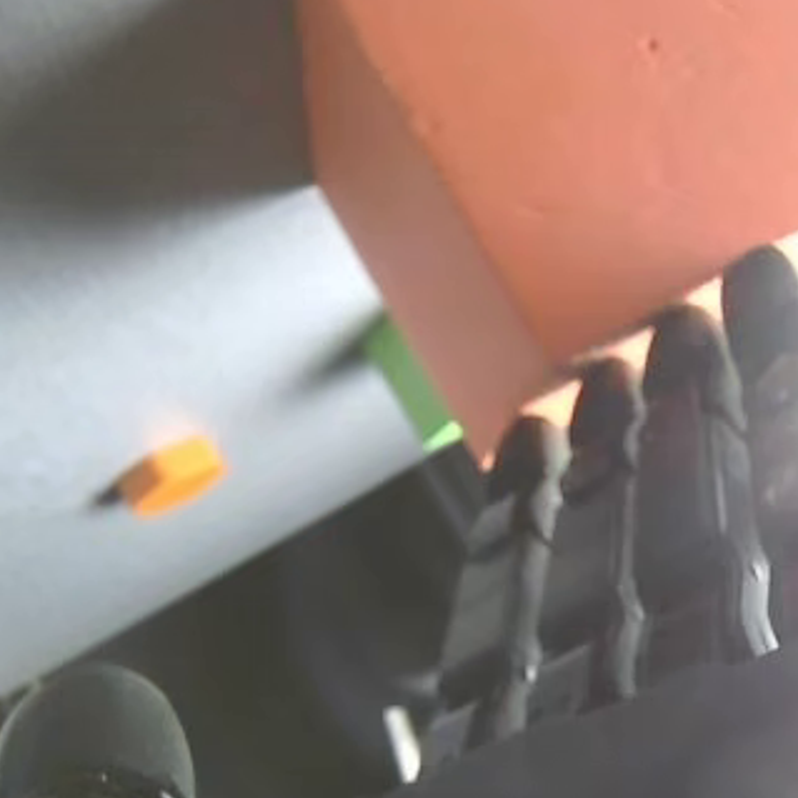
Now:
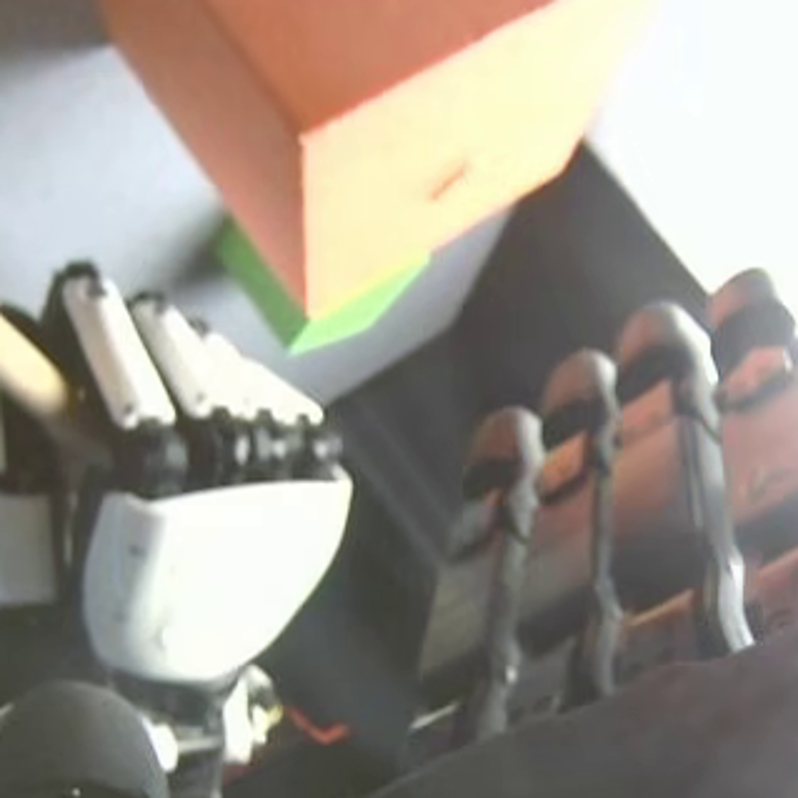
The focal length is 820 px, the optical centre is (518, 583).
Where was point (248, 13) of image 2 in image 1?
[512, 242]
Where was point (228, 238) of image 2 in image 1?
[380, 333]
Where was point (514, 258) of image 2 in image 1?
hidden
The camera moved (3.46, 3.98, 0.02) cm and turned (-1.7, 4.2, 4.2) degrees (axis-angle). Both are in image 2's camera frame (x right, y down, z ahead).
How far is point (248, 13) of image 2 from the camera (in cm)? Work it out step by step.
Same point in image 1: (512, 242)
Lens distortion: small
With the camera's turn undone = (512, 242) rotated by (1.7, -4.2, -4.2) degrees = (425, 215)
Disparity in y = 215 − 13 = 202 px
Pixels from centre = 215 − 583 = -368 px
Depth = (focal length × move down − pixels from centre × move ahead) / disparity = (820 × 3.98 − (-368) × 0.02) / 202 = (3263.6 − (-7.36)) / 202 = 3270.96 / 202 = 16.2 cm
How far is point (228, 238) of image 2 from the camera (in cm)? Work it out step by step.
Same point in image 1: (380, 333)
Lens distortion: small
With the camera's turn undone = (380, 333) rotated by (1.7, -4.2, -4.2) degrees = (296, 315)
Disparity in y = 315 − 238 = 77 px
Pixels from centre = 315 − 583 = -268 px
Depth = (focal length × move down − pixels from centre × move ahead) / disparity = (820 × 3.98 − (-268) × 0.02) / 77 = (3263.6 − (-5.36)) / 77 = 3268.96 / 77 = 42.5 cm
